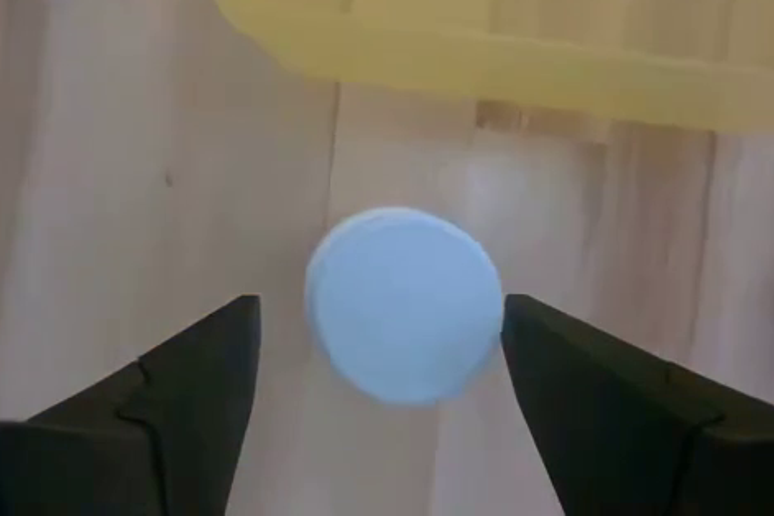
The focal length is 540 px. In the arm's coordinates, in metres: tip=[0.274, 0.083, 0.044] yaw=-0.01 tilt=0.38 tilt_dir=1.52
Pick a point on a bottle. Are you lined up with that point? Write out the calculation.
Bottle: at (403, 306)
Where the gripper would land: (385, 315)
Gap right in the picture ≈ 0.002 m
Gap up in the picture ≈ 0.003 m
Picture right, in the arm's axes = (cos(yaw), sin(yaw)) = (cos(-0.01), sin(-0.01)) = (1.000, -0.010)
Picture up, in the arm's axes = (-sin(yaw), cos(yaw)) = (0.010, 1.000)
Move = gap right · picture right + gap up · picture up = 0.002 · (1.000, -0.010) + 0.003 · (0.010, 1.000) = (0.002, 0.003) m
Goal = tip + move = (0.274, 0.083) + (0.002, 0.003) = (0.276, 0.086) m
Length of the move = √(0.002² + 0.003²) = 0.004 m
Lined up (within 0.02 m)? 0.004 < 0.02, so yes
